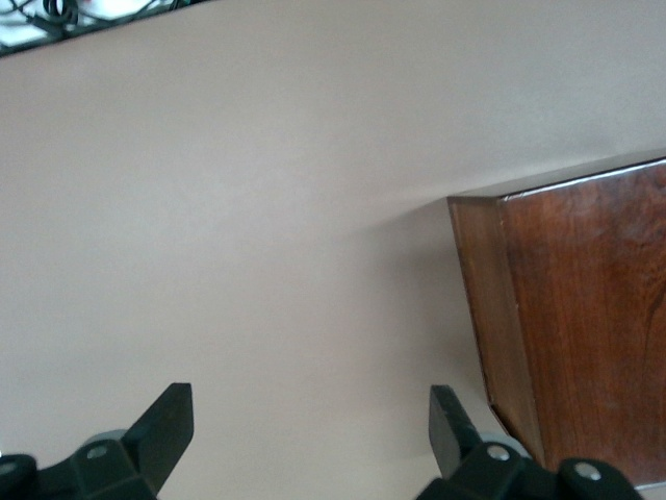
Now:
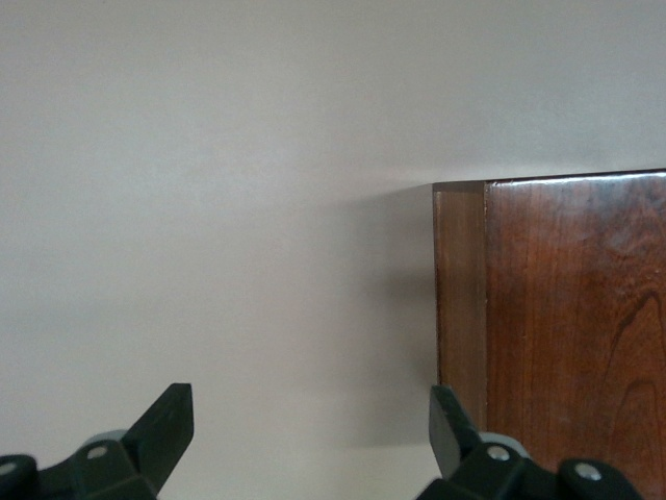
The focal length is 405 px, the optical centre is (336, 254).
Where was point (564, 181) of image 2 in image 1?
[571, 184]
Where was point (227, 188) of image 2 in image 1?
[256, 232]
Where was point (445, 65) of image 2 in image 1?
[440, 84]
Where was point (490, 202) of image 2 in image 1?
[505, 216]
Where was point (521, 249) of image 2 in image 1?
[542, 253]
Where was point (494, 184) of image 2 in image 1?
[506, 199]
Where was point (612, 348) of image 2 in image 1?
[646, 331]
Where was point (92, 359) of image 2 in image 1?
hidden
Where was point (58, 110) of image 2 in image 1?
[97, 189]
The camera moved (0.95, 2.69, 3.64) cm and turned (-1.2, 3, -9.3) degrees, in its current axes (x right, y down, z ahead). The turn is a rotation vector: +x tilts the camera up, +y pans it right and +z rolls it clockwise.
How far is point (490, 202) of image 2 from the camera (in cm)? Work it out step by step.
In image 1: (505, 216)
Lens distortion: small
Corrected for the turn = (505, 216) rotated by (1.2, -3, 9.3) degrees = (485, 234)
Disparity in y = 234 − 202 = 32 px
Pixels from centre = 234 − 254 = -20 px
Depth = (focal length × move down − pixels from centre × move ahead) / disparity = (405 × 2.69 − (-20) × 3.64) / 32 = (1089.45 − (-72.8)) / 32 = 1162.25 / 32 = 36.3 cm
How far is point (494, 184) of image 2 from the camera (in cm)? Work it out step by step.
In image 1: (506, 199)
Lens distortion: small
Corrected for the turn = (506, 199) rotated by (1.2, -3, 9.3) degrees = (489, 218)
Disparity in y = 218 − 184 = 34 px
Pixels from centre = 218 − 254 = -36 px
Depth = (focal length × move down − pixels from centre × move ahead) / disparity = (405 × 2.69 − (-36) × 3.64) / 34 = (1089.45 − (-131.04)) / 34 = 1220.49 / 34 = 35.9 cm
